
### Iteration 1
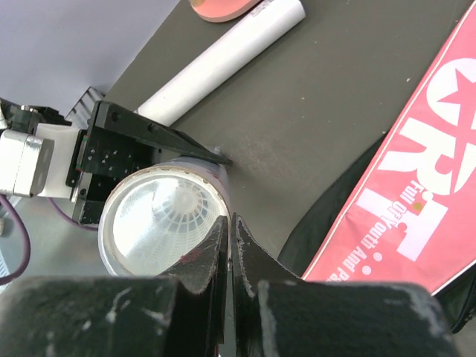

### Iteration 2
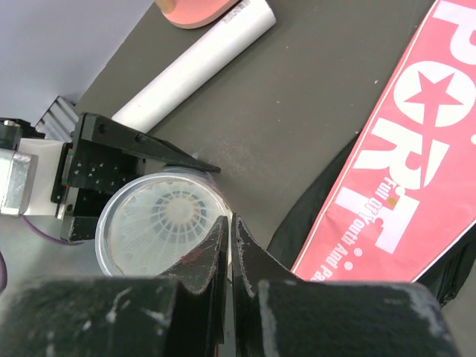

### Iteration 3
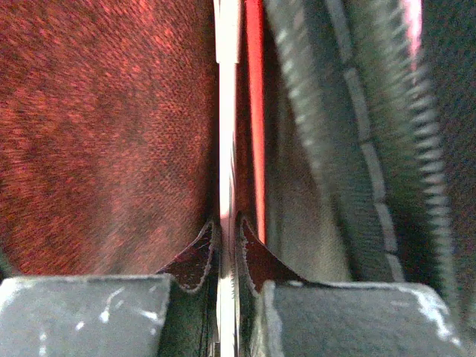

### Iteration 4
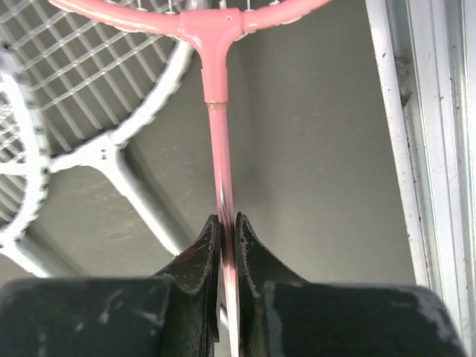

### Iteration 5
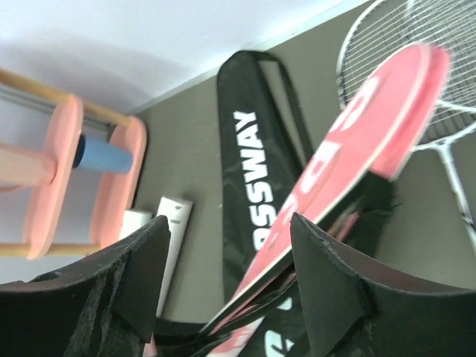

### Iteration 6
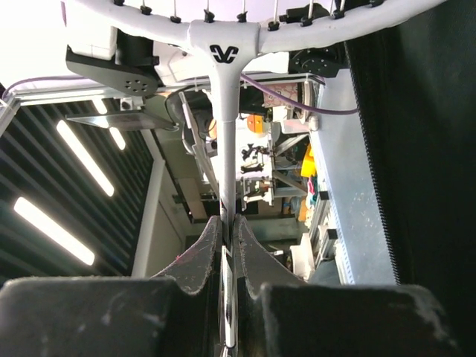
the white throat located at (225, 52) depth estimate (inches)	4.2
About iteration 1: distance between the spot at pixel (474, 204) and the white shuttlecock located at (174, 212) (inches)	15.3
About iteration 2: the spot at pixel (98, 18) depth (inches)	25.8
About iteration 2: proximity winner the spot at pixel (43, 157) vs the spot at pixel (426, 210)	spot at pixel (43, 157)
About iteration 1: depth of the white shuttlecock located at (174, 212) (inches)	6.6
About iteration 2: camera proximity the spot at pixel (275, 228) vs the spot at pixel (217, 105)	spot at pixel (275, 228)
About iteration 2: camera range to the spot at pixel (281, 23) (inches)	21.2
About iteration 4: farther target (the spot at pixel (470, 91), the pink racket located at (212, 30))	spot at pixel (470, 91)
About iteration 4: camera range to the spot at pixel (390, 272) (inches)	7.0
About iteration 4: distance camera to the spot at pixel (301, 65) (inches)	4.9
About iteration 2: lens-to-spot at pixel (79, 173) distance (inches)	9.1
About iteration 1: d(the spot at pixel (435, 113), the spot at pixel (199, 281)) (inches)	17.5
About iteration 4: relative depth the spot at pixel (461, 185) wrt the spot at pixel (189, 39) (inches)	2.3
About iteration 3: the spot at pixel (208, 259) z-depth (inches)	3.6
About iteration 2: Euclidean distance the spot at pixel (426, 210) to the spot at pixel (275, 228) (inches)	8.4
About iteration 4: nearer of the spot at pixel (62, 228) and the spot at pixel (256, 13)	spot at pixel (256, 13)
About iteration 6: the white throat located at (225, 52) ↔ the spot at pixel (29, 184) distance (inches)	117.8
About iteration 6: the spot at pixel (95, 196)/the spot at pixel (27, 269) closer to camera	spot at pixel (27, 269)
